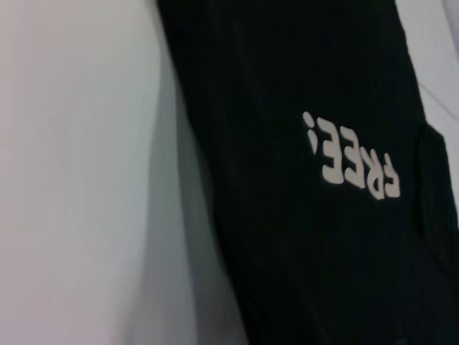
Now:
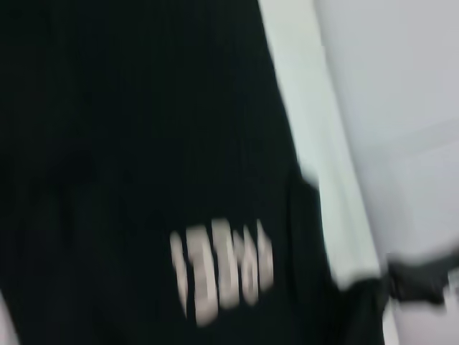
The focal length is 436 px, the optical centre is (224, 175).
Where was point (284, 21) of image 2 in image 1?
[439, 69]
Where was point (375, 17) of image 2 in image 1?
out of view
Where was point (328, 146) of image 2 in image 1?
out of view
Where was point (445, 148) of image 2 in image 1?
out of view
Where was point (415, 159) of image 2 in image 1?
out of view
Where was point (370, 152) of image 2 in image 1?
out of view
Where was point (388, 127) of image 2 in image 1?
out of view
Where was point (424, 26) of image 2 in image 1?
out of view
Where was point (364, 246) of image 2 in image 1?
out of view
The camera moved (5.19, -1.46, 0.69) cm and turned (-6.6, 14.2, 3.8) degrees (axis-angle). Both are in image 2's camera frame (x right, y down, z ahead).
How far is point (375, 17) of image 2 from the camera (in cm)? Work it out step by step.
Same point in image 1: out of view, so can't triangulate
Depth by eye ~ 93.7 cm
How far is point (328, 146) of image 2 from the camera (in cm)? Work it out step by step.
Same point in image 1: out of view, so can't triangulate
Depth by eye ~ 83.2 cm
